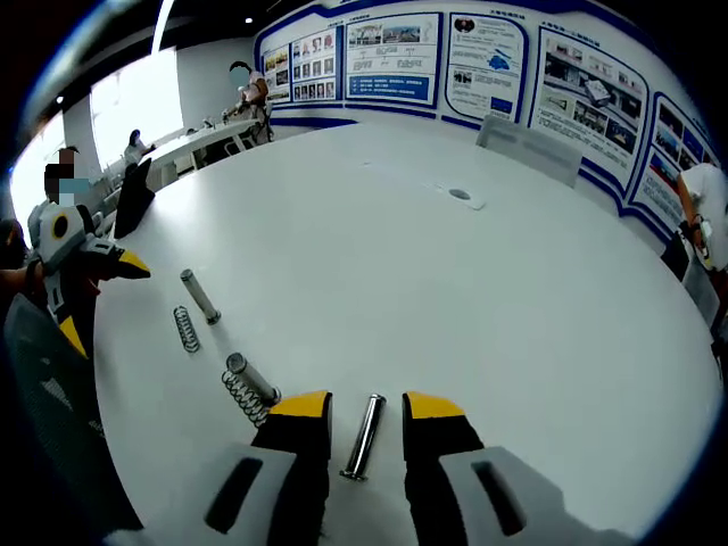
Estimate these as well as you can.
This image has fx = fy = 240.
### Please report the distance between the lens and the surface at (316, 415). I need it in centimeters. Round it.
8

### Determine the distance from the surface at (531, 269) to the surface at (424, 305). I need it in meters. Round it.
0.16

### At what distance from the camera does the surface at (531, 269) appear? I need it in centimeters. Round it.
25

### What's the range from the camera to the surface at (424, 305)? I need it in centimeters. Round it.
21

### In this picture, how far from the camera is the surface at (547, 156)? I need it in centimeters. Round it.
61

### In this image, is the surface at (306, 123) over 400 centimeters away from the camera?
no

